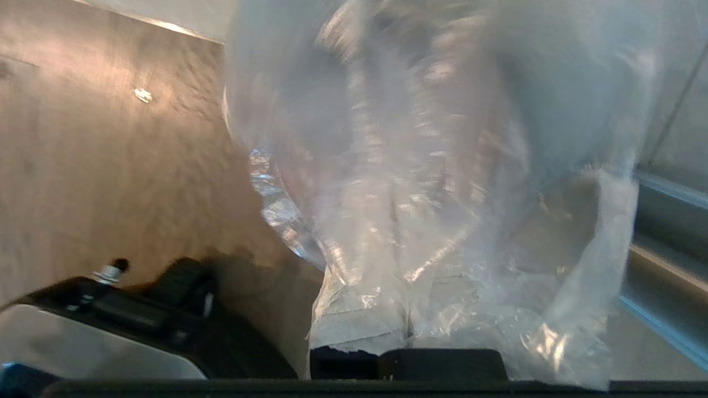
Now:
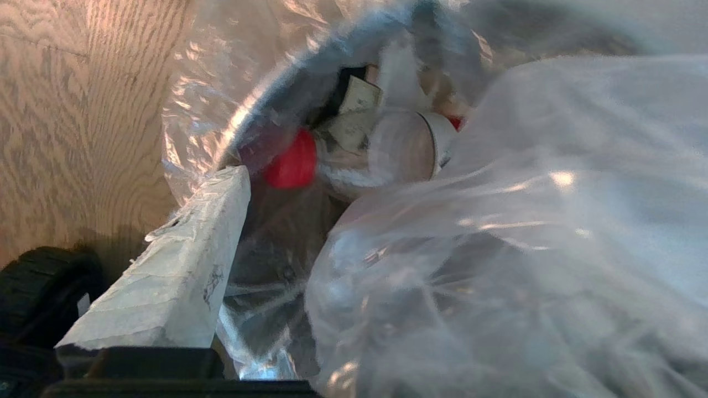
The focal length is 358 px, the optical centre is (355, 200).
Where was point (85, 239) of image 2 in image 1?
[210, 255]
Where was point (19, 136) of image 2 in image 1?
[184, 179]
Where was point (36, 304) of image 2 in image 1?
[187, 291]
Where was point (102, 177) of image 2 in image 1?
[232, 209]
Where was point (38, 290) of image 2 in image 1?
[189, 282]
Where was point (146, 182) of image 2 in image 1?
[262, 214]
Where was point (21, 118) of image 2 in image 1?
[189, 167]
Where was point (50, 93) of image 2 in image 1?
[212, 151]
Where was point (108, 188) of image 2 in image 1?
[235, 217]
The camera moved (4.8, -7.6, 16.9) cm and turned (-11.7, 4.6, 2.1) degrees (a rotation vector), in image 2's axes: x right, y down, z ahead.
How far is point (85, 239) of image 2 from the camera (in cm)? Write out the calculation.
Same point in image 1: (210, 255)
Lens distortion: small
With the camera's turn undone = (210, 255) rotated by (11.7, -4.6, -2.1) degrees = (178, 188)
Parallax in x = 178 - 85 = 93 px
Pixels from centre = 178 - 355 = -177 px
Depth = (focal length · move right - pixels from centre · move ahead) / parallax = (358 · 4.8 - (-177) · 16.9) / 93 = (1718.4 - (-2991.3)) / 93 = 4709.7 / 93 = 50.6 cm
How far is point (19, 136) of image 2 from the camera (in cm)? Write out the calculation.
Same point in image 1: (184, 179)
Lens distortion: small
With the camera's turn undone = (184, 179) rotated by (11.7, -4.6, -2.1) degrees = (139, 108)
Parallax in x = 139 - 19 = 120 px
Pixels from centre = 139 - 355 = -216 px
Depth = (focal length · move right - pixels from centre · move ahead) / parallax = (358 · 4.8 - (-216) · 16.9) / 120 = (1718.4 - (-3650.4)) / 120 = 5368.8 / 120 = 44.7 cm
